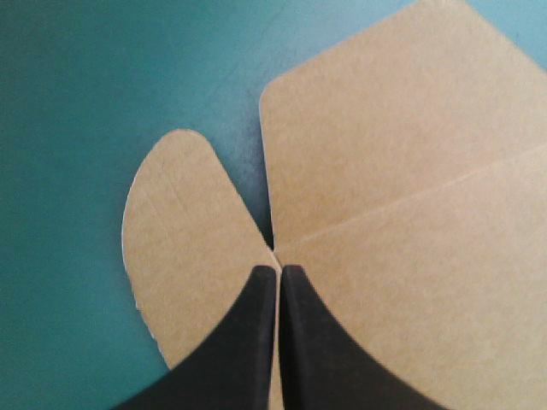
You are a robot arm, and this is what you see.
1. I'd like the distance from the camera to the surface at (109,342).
From where the picture was taken, the surface at (109,342) is about 286 mm away.
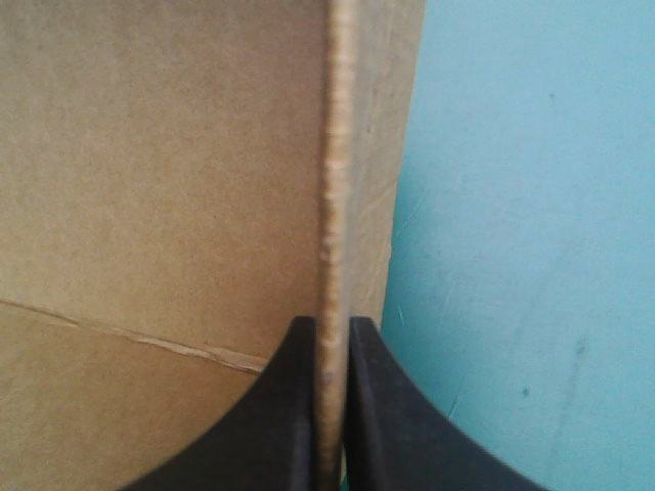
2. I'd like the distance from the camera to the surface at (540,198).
From where the picture was taken, the surface at (540,198) is about 292 mm away.
